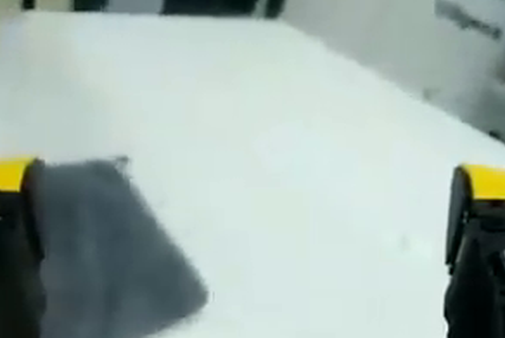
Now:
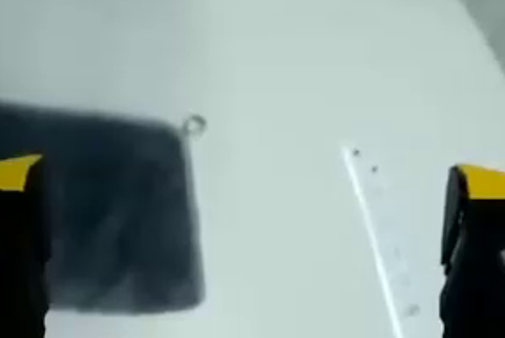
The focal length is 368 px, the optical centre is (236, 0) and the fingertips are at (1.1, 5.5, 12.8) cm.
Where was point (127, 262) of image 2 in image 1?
[119, 280]
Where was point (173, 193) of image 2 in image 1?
[134, 213]
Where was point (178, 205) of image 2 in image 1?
[146, 221]
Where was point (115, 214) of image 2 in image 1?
[87, 241]
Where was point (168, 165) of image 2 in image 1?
[116, 192]
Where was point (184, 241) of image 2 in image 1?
[168, 251]
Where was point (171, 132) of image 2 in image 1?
[106, 166]
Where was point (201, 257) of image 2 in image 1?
[192, 264]
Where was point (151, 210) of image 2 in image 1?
[121, 230]
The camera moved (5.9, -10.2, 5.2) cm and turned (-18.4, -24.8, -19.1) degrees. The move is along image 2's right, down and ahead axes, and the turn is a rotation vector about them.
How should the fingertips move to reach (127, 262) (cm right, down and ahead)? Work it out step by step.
Same point in image 1: (119, 280)
Lens distortion: too large to triangulate
Depth by eye ≈ 23.1 cm
Right of the camera ≈ -8.8 cm
Down from the camera ≈ 21.0 cm
Offset = (right, down, depth) − fingertips = (-8.8, 21.0, 23.1) − (1.1, 5.5, 12.8) = (-9.9, 15.5, 10.3) cm
Between the fingers? no
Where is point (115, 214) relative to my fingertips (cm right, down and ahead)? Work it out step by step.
Same point in image 1: (87, 241)
Lens distortion: noticeable, but triangulation still works here
Corrected for the turn = (87, 241) rotated by (18.4, 24.8, 19.1) degrees = (221, 60)
Disparity in y = 60 − 214 = -154 px
Pixels from centre = 60 − 0 = 60 px
Depth = (focal length × move down − pixels from centre × move ahead) / disparity = (368 × (-10.2) − 60 × 5.2) / (-154) = (-3753.6 − 312) / (-154) = -4065.6 / (-154) = 26.4 cm
Right of the camera ≈ -10.4 cm
Down from the camera ≈ 18.3 cm
Offset = (right, down, depth) − fingertips = (-10.4, 18.3, 26.4) − (1.1, 5.5, 12.8) = (-11.5, 12.8, 13.6) cm
Between the fingers? no
